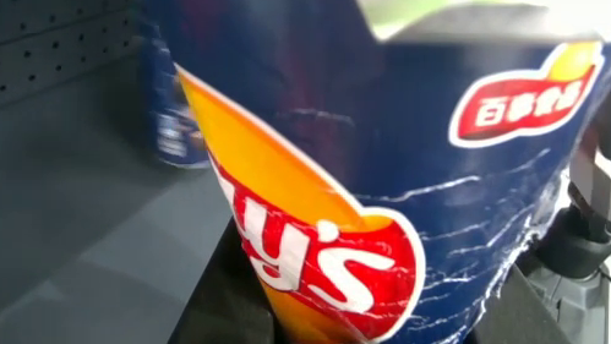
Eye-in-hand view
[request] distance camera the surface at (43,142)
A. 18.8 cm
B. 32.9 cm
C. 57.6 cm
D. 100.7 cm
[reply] B.
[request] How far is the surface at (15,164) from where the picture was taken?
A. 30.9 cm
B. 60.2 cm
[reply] A.
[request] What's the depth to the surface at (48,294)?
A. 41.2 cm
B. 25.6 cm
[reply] B.
